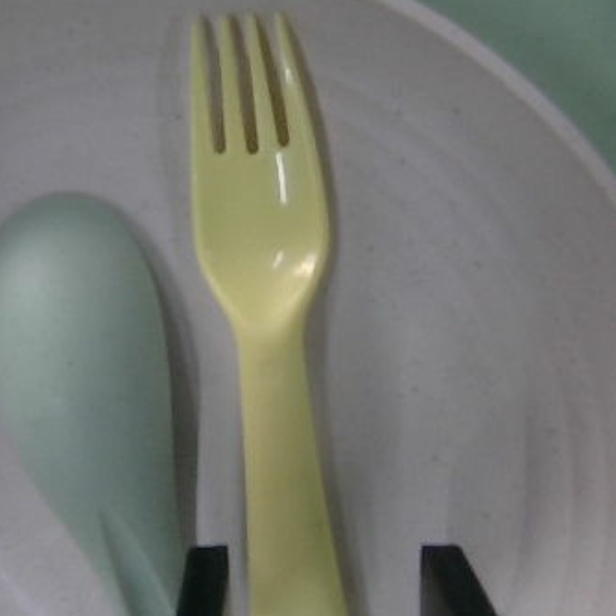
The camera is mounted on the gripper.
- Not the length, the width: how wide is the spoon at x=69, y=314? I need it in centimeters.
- 3.0 cm
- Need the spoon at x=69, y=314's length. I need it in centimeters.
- 7.5 cm
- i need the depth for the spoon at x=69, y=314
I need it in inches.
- 6.1 in
